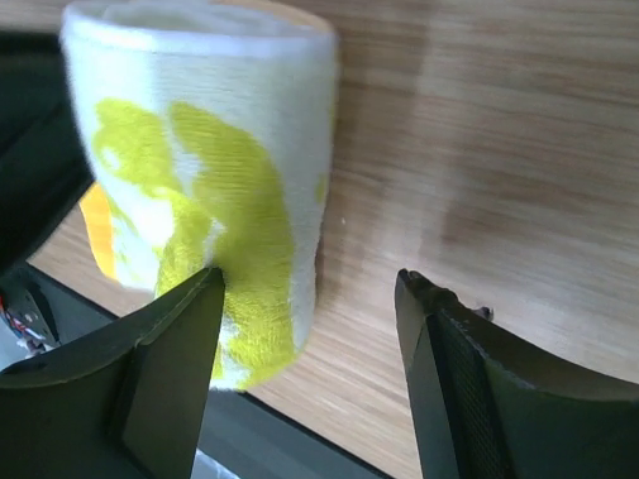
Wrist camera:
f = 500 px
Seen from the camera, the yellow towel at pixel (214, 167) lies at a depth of 4.8 in.
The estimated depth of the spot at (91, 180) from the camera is 6.4 in.
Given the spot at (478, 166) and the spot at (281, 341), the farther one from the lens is the spot at (281, 341).
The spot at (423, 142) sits 5.3 in from the camera.
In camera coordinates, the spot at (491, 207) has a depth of 5.3 in.
